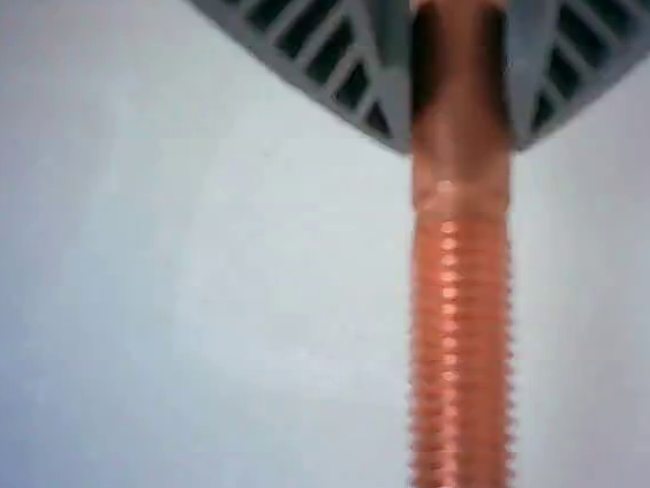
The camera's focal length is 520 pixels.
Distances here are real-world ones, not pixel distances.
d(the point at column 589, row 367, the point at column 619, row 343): 0.016 m
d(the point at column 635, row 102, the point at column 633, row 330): 0.096 m
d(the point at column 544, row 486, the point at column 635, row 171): 0.155 m
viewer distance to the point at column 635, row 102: 0.175 m
